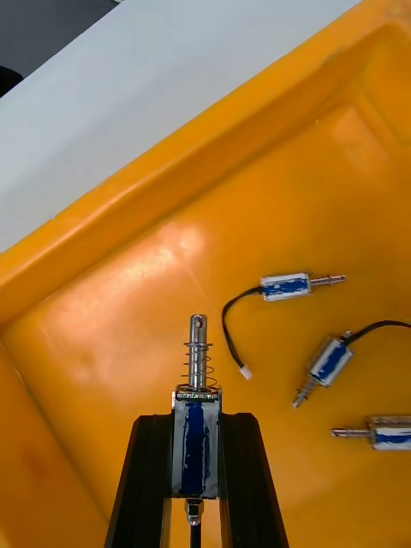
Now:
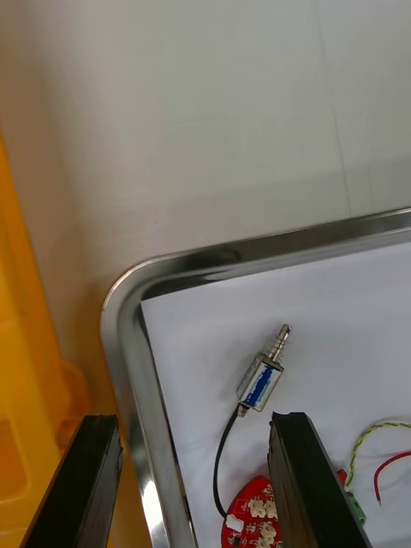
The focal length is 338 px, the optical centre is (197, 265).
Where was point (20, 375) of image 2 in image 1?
out of view
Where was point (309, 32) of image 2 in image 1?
out of view
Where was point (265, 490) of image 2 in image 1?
out of view
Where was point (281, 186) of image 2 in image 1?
out of view
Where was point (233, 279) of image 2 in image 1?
out of view
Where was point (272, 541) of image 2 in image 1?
out of view
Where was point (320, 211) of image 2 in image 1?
out of view
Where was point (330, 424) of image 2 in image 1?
out of view
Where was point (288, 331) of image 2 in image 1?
out of view
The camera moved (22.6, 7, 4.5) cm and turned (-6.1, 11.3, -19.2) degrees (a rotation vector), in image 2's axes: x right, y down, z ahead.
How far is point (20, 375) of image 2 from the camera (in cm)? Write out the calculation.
Same point in image 1: out of view, so can't triangulate
Depth ≈ 14.1 cm
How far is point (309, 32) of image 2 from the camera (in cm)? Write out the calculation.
Same point in image 1: out of view, so can't triangulate
Depth ≈ 19.3 cm
